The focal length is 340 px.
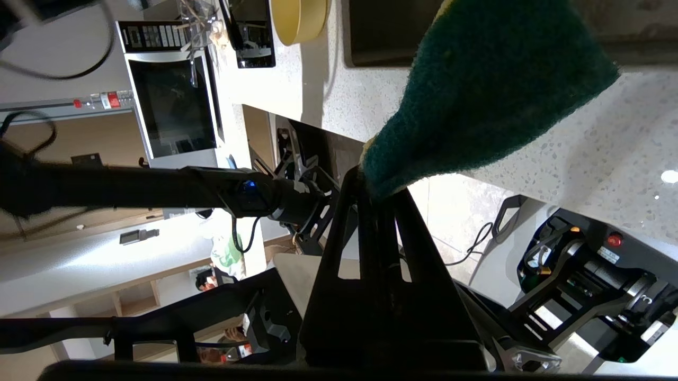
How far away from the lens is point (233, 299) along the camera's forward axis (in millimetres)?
319

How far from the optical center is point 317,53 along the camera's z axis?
0.557m

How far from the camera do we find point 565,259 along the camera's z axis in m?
0.908

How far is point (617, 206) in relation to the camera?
22.3 cm

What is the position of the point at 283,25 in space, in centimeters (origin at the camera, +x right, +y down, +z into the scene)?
(-9.4, -27.7, 56.9)

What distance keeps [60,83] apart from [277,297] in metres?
1.565

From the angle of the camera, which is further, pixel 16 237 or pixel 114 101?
pixel 16 237

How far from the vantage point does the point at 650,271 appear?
768 millimetres

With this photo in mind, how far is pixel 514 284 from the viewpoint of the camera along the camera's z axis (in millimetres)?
1048

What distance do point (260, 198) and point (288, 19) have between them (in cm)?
30.8

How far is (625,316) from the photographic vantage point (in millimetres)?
874

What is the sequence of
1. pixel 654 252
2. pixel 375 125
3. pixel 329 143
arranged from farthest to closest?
pixel 329 143 > pixel 654 252 > pixel 375 125

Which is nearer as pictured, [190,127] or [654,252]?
[654,252]

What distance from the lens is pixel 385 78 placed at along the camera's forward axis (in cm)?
41.1

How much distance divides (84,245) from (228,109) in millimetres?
2581

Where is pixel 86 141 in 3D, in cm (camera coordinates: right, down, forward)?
(-210.6, -41.6, 281.4)

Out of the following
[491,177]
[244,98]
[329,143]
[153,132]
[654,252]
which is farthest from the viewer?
[329,143]

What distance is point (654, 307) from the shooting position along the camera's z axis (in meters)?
0.823

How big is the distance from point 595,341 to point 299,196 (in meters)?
0.932

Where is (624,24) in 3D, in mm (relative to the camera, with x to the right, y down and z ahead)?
(291, -171, 347)

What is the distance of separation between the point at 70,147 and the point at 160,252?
1.150 m

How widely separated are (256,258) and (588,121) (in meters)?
1.455

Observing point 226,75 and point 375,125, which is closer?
point 375,125
